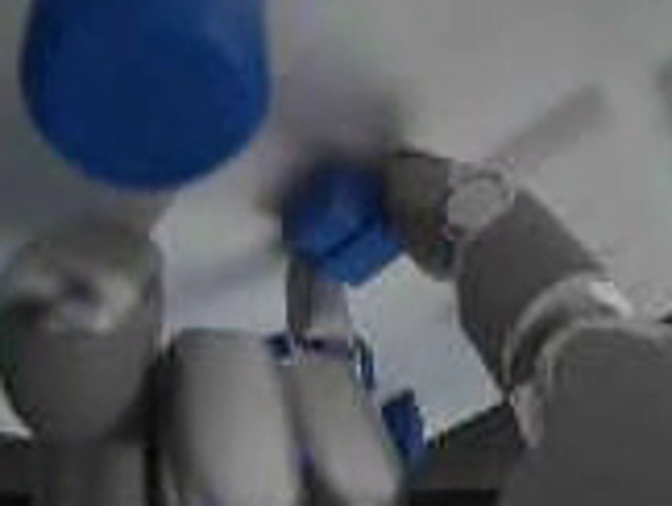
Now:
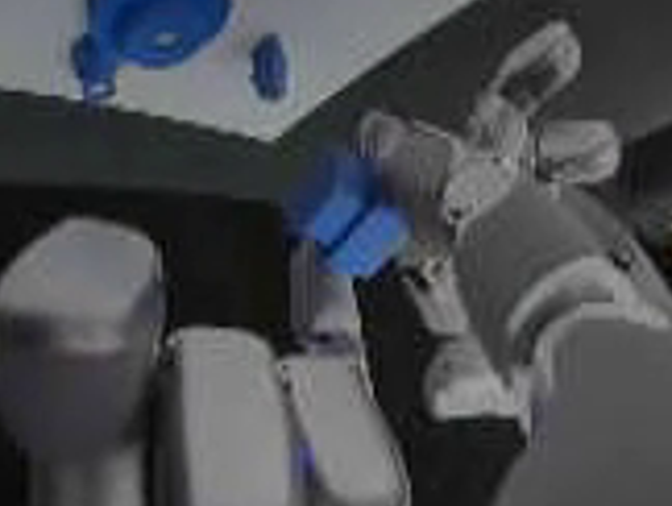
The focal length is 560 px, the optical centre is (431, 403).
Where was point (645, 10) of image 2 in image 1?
out of view
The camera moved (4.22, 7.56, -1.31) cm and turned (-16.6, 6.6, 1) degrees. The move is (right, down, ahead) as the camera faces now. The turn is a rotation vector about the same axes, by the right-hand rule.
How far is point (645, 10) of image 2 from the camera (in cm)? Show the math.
Match in image 1: out of view, so can't triangulate
Estimated depth: about 35.5 cm
